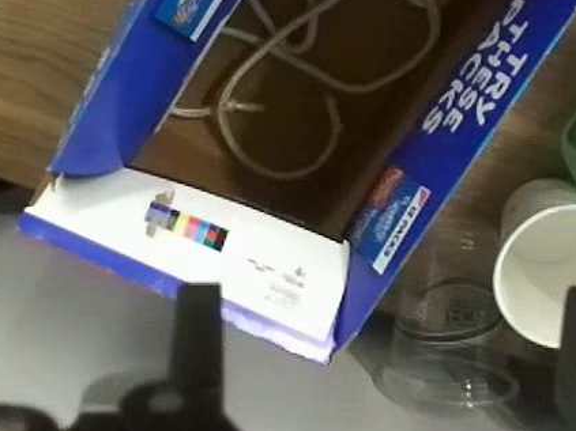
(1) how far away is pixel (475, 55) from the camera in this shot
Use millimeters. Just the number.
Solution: 504
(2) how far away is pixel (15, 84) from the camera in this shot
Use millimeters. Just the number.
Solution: 666
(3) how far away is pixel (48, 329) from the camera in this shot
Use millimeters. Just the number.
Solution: 580
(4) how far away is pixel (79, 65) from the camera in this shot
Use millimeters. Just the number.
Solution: 664
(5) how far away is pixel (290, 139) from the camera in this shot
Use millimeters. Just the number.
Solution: 678
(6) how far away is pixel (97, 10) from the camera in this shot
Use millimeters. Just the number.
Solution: 653
